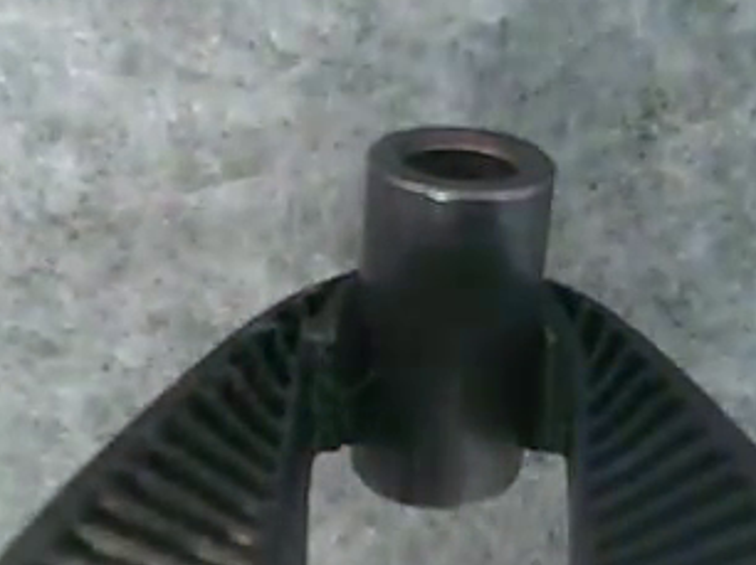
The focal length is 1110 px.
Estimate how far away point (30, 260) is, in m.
0.140
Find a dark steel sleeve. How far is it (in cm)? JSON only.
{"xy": [445, 321], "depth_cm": 11.3}
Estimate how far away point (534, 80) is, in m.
0.142
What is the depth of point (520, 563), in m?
0.144
